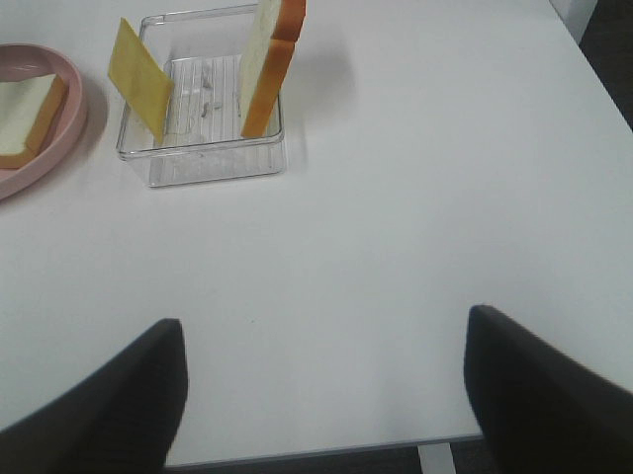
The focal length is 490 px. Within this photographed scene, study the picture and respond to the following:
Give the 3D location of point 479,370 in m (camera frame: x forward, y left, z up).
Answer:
(0.111, -0.036, -0.034)

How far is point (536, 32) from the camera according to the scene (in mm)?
513

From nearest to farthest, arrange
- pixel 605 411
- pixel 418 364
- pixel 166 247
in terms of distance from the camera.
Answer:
pixel 605 411 → pixel 418 364 → pixel 166 247

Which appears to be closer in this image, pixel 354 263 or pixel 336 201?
pixel 354 263

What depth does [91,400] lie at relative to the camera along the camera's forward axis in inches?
3.23

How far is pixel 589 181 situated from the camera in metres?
0.404

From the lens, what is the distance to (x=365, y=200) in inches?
16.07

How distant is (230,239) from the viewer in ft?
1.298

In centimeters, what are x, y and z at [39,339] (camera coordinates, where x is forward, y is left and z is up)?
(35.9, 19.9, -8.6)

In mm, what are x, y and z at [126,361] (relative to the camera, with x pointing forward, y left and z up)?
(95, 36, -27)

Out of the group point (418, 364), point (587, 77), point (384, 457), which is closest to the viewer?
point (384, 457)

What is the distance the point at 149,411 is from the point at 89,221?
14.02 inches

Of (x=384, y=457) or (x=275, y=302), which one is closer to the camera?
(x=384, y=457)

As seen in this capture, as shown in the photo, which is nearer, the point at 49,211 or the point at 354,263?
the point at 354,263

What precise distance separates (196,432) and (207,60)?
0.369 m

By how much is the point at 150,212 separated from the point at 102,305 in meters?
0.086

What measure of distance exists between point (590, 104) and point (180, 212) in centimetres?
37.7

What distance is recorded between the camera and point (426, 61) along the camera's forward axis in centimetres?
50.0

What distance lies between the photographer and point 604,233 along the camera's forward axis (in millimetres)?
376

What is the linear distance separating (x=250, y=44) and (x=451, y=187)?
0.223m

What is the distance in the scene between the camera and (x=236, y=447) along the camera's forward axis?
309 millimetres

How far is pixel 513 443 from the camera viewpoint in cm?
9.7

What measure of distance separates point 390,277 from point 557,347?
0.388 feet
